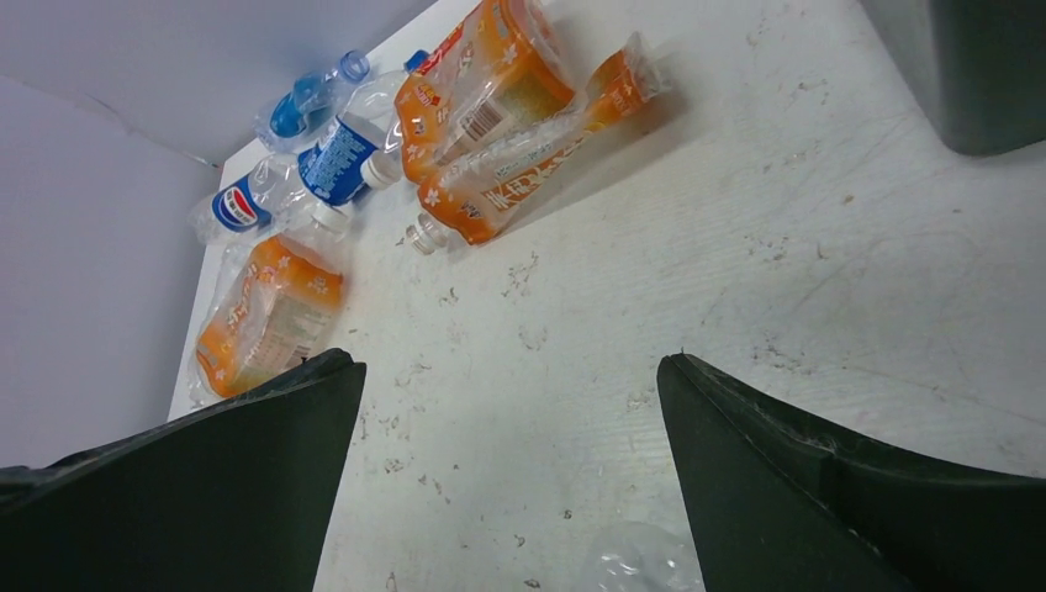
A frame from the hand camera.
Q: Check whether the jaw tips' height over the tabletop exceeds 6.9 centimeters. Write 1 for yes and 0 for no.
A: 1
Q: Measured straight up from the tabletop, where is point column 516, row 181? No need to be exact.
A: 4 centimeters
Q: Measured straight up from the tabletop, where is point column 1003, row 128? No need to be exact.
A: 3 centimeters
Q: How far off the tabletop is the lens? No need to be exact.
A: 27 centimeters
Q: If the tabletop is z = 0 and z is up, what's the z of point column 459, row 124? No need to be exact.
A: 6 centimeters
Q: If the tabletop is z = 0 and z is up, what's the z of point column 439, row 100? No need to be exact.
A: 4 centimeters
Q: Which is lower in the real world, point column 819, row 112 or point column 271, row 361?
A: point column 819, row 112
